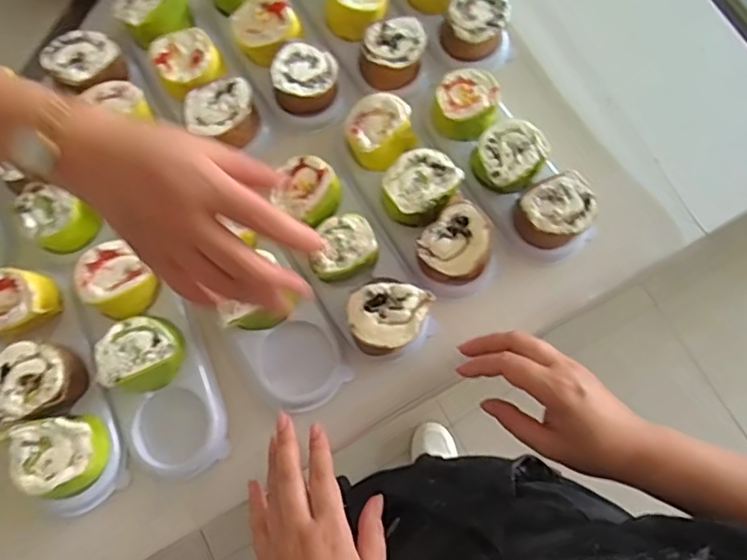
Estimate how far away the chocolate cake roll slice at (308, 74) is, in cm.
55.9
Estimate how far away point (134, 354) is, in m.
0.452
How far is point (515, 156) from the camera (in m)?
0.518
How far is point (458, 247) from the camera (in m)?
0.479
